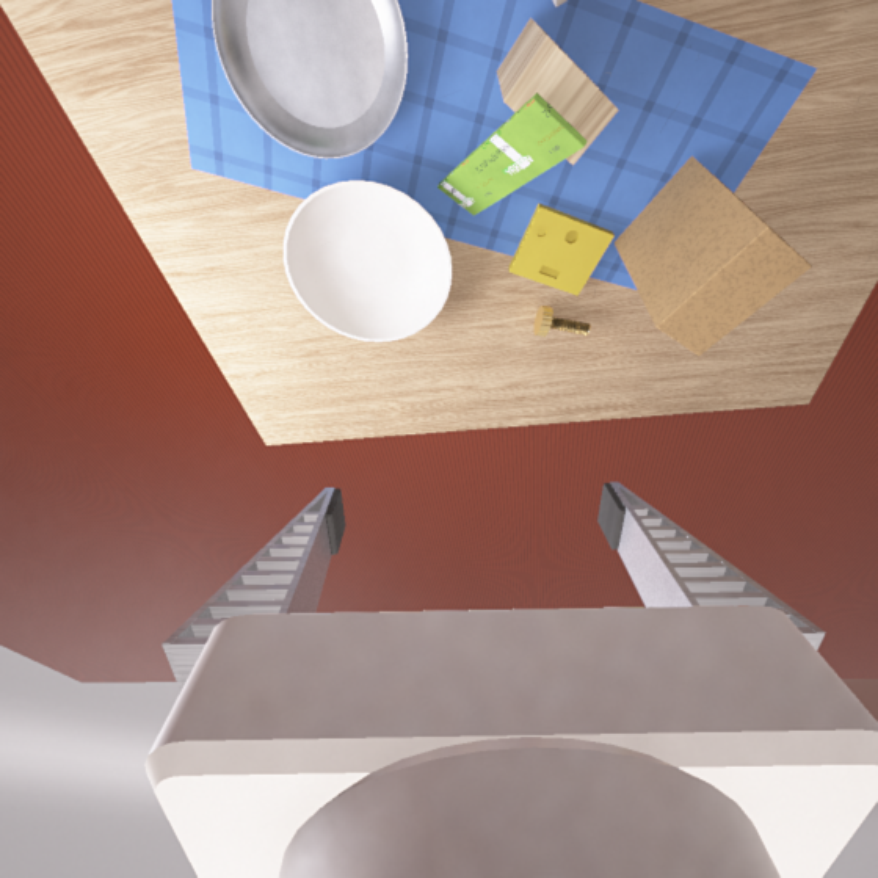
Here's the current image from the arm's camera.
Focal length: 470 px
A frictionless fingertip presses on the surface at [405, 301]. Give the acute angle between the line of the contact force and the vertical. approximately 33 deg
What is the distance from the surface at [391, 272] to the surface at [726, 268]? approximately 0.363 m
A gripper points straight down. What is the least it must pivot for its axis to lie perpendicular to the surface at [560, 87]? approximately 0 deg
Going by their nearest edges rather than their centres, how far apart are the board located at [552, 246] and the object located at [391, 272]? approximately 0.077 m
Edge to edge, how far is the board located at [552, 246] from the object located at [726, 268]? approximately 0.009 m
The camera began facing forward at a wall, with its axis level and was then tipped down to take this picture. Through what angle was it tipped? approximately 44 deg
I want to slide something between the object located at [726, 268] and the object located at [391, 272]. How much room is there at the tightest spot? approximately 0.189 m
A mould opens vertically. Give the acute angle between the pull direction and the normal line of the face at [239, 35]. approximately 29 deg
